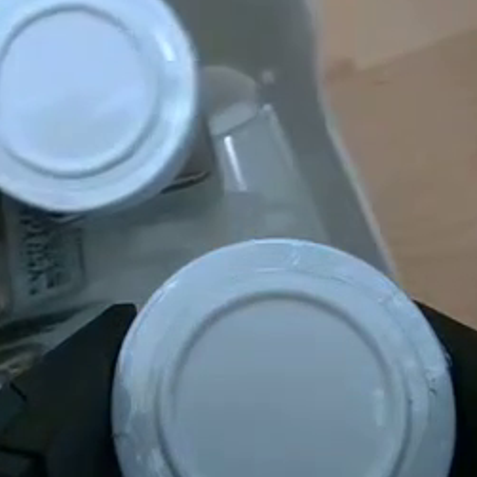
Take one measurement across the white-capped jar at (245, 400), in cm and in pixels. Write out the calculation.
Physical span ≈ 4.3 cm
Edge pixels: (113, 400), (453, 400)
Span in the image = 453 - 113 = 340 px
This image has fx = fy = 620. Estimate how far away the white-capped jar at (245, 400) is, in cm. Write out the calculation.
Distance = focal length · physical span / span in the image = 620 · 4.3 / 340 = 7.8 cm
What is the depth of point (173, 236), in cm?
21.7
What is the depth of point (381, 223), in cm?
21.7
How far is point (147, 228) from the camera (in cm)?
21.7
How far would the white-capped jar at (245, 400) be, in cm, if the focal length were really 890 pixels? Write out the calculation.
Distance = focal length · physical span / span in the image = 890 · 4.3 / 340 = 11.3 cm
